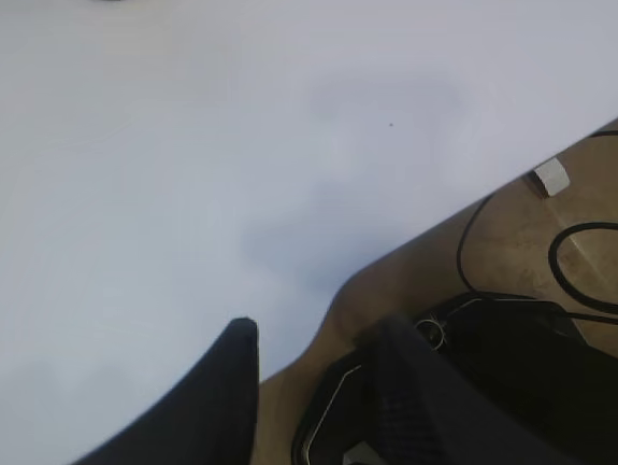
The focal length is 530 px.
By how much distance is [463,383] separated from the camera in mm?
91

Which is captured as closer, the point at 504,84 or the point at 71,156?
the point at 71,156

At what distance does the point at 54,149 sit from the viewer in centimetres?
31.6

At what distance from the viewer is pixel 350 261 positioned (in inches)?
12.34

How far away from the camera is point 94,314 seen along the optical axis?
295 millimetres

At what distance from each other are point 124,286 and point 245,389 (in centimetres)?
21.8

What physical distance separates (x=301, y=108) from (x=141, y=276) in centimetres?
14.2

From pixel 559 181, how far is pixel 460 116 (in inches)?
39.81

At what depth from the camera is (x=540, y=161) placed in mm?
341

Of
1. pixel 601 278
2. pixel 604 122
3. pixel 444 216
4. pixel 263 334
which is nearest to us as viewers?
pixel 263 334

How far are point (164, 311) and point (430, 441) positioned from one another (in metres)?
0.240

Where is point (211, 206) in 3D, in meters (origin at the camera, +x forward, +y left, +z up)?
(0.315, 0.058, 0.016)

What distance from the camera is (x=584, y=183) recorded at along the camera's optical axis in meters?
1.253

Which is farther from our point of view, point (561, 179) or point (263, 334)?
point (561, 179)

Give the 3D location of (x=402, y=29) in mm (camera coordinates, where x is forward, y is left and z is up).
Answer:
(356, -63, 138)

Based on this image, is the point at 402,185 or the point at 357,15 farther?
the point at 357,15

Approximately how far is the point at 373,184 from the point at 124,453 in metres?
0.271

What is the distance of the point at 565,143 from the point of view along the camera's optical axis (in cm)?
34.5

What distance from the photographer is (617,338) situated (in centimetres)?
117.2

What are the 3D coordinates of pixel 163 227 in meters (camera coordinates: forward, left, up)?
(0.310, 0.085, 0.003)

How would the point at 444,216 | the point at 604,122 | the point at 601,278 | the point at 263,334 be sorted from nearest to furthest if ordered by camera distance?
the point at 263,334
the point at 444,216
the point at 604,122
the point at 601,278

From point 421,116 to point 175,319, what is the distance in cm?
19.7

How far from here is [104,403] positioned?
284 mm
